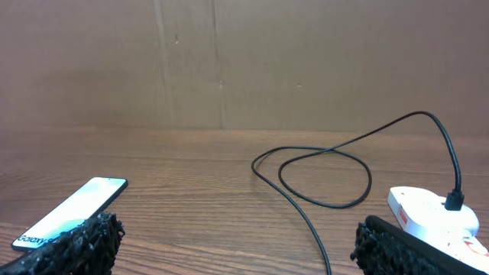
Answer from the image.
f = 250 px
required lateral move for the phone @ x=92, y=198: Left.
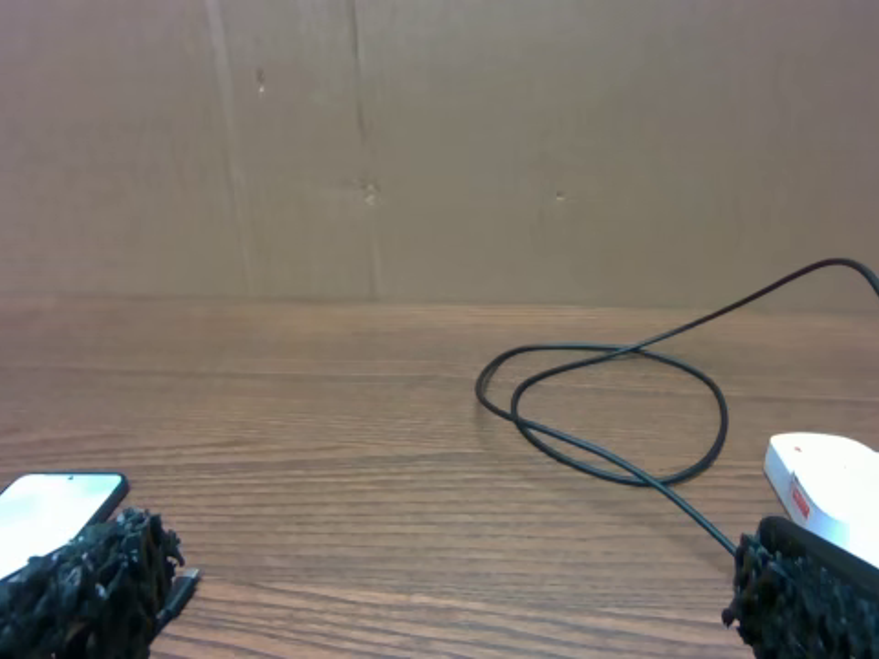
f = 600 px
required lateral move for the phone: Left.
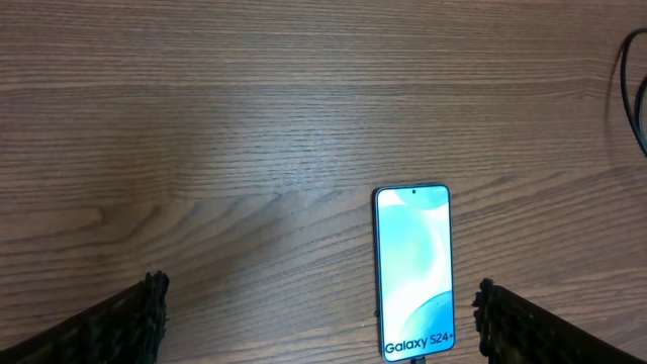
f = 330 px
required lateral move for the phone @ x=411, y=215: Right.
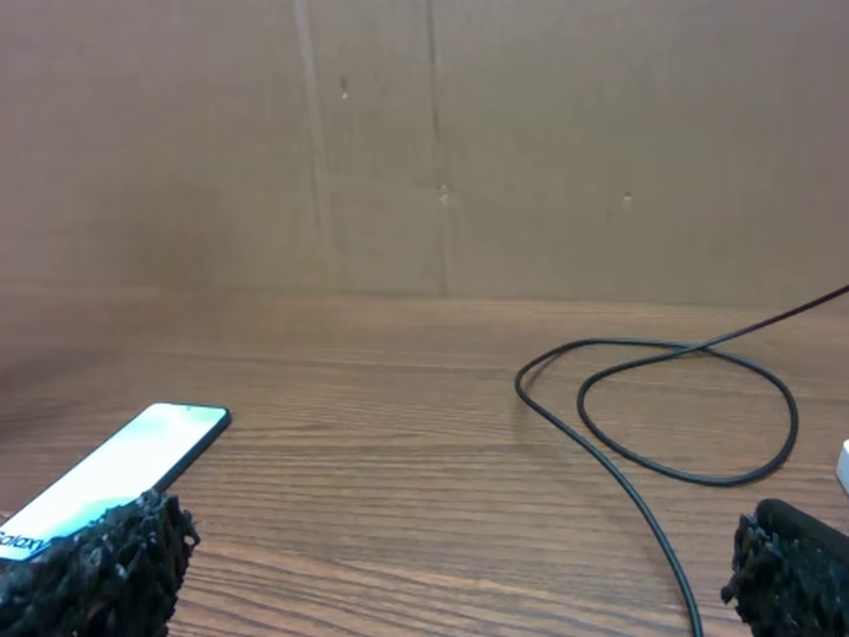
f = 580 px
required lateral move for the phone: Left.
